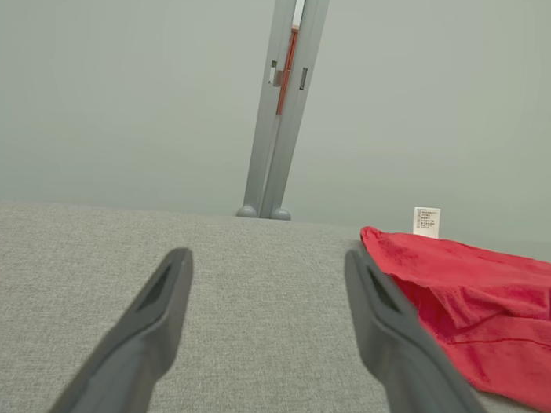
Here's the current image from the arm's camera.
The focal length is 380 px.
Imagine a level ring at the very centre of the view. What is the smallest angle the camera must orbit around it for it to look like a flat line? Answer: 25°.
